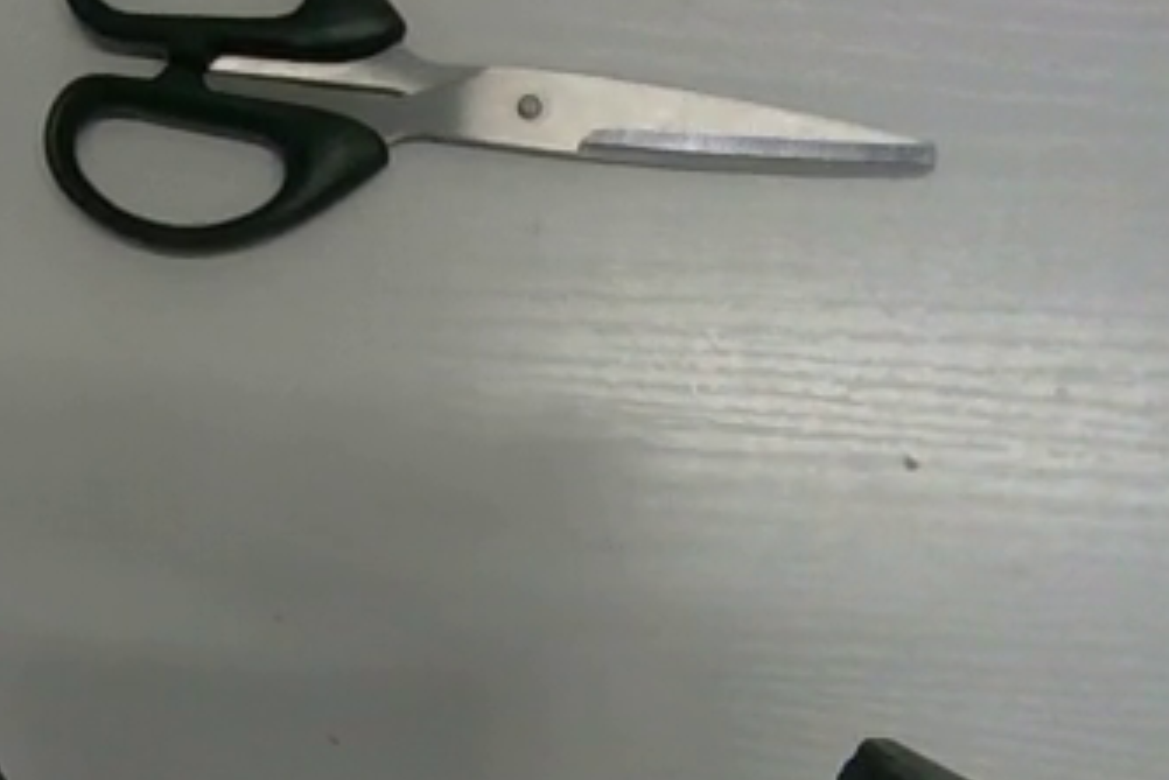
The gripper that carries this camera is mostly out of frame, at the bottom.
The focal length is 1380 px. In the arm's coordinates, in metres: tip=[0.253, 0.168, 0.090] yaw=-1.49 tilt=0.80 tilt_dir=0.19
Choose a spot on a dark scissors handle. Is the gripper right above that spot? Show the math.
Dark scissors handle: pixel (341, 22)
Spot straight below the gripper: (489, 658)
Error right in the picture ≈ -0.024 m
Error up in the picture ≈ 0.113 m
Picture right, in the arm's axes = (cos(yaw), sin(yaw)) = (cos(-1.49), sin(-1.49)) = (0.081, -0.997)
Picture up, in the arm's axes = (-sin(yaw), cos(yaw)) = (0.997, 0.081)
Move = error right × picture right + error up × picture up = -0.024 × (0.081, -0.997) + 0.113 × (0.997, 0.081) = (0.111, 0.033) m
New position = tip + move = (0.253, 0.168) + (0.111, 0.033) = (0.364, 0.201) m
Length of the move = √(0.111² + 0.033²) = 0.116 m
Lined up (within 0.02 m)? 0.116 ≥ 0.02, so no
